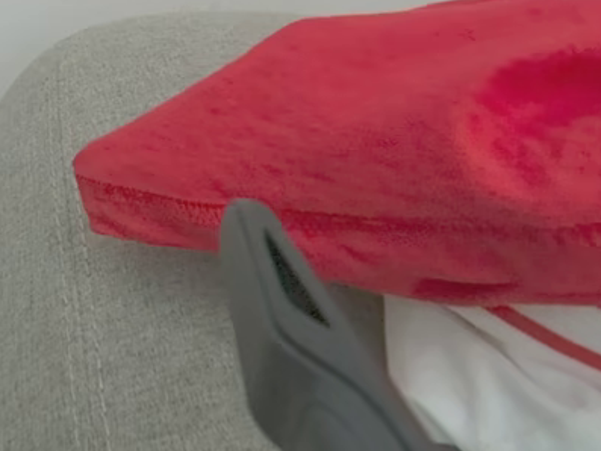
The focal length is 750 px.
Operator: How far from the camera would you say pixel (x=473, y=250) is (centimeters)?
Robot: About 15.9 cm
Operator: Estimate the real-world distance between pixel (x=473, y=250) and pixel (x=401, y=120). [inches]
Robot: About 1.1 in
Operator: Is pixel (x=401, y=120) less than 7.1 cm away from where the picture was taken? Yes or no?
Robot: No
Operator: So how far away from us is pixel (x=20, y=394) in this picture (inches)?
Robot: About 8.2 in
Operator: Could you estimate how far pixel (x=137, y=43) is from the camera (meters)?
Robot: About 0.330 m
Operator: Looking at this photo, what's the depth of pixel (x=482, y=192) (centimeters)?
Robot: About 14.9 cm
